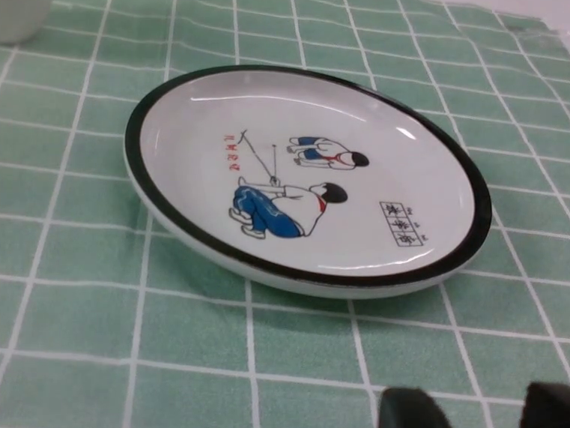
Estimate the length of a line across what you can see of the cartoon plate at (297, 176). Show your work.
Physical size ≈ 18.8 cm
Opposite edges: (125, 134), (487, 231)
Size in the image = √((487 - 125)² + (231 - 134)²) = 375 px
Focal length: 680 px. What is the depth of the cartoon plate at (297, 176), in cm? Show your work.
Depth = focal length · physical size / size in the image = 680 · 18.8 / 375 = 34.1 cm
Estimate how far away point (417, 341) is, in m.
0.31
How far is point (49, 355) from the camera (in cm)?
26.9
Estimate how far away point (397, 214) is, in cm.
36.3
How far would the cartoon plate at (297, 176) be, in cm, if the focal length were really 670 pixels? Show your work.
Depth = focal length · physical size / size in the image = 670 · 18.8 / 375 = 33.6 cm
